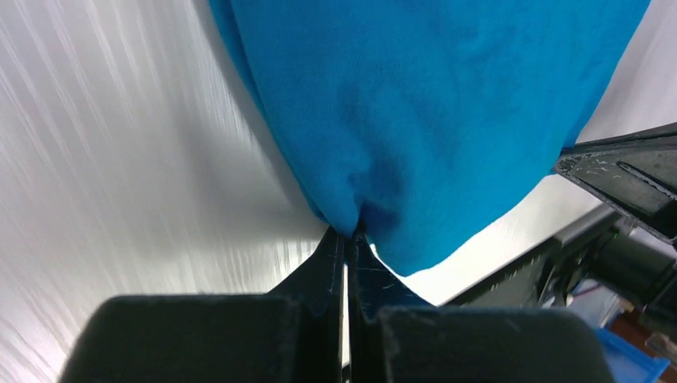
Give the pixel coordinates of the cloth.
[423, 112]
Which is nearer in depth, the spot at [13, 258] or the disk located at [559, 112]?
I don't see any disk in this image.
